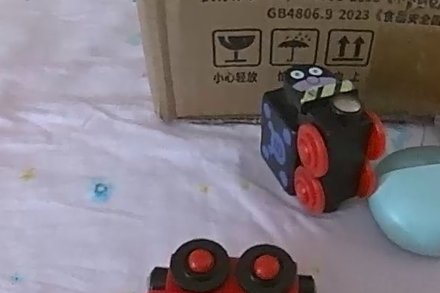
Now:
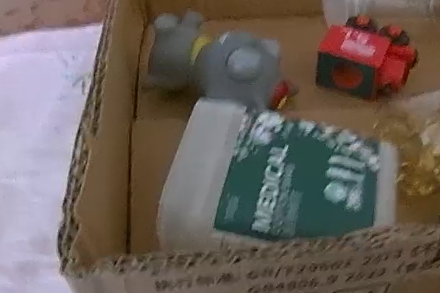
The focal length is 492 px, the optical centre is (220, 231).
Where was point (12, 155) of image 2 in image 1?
[72, 2]
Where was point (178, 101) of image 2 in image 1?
out of view
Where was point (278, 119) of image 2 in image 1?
out of view
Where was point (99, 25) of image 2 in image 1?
out of view
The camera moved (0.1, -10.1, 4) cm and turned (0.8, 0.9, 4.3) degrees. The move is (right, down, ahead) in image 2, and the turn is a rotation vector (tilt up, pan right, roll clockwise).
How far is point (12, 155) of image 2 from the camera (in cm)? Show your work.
Match in image 1: (72, 2)
Lens distortion: too large to triangulate
Depth by eye ≈ 25.9 cm
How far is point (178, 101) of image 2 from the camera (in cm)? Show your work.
Match in image 1: out of view, so can't triangulate
Depth by eye ≈ 25.7 cm
